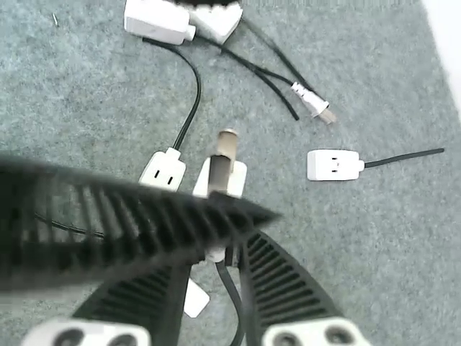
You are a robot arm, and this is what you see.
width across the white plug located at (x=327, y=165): 29 millimetres
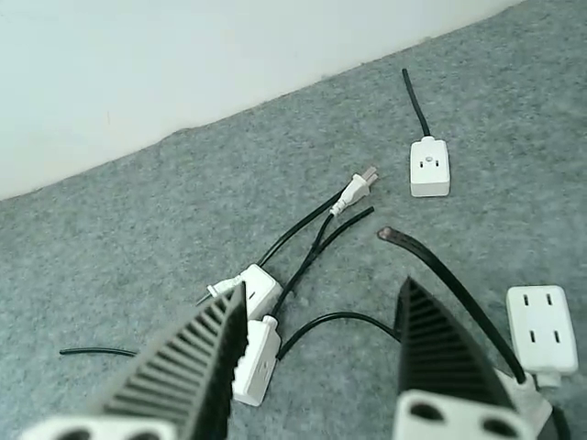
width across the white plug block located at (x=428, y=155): 29 millimetres
